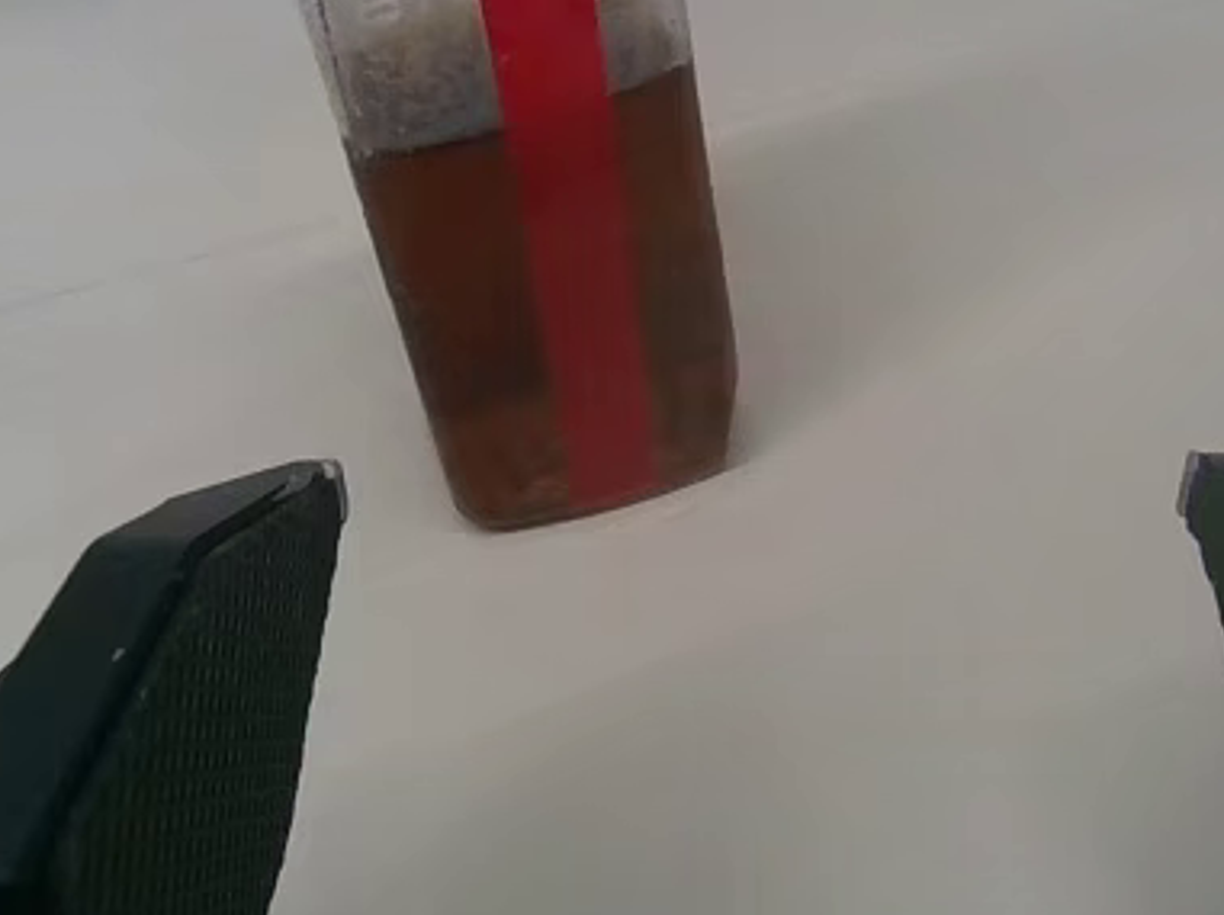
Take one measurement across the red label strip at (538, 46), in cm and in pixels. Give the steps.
Physical size ~ 1.3 cm
Opposite edges: (492, 56), (599, 34)
Size in pixels = sqrt((599 - 492)**2 + (56 - 34)**2) = 109 px
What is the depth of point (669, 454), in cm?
17.6
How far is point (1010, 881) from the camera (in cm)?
11.8
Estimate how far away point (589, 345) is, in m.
0.165
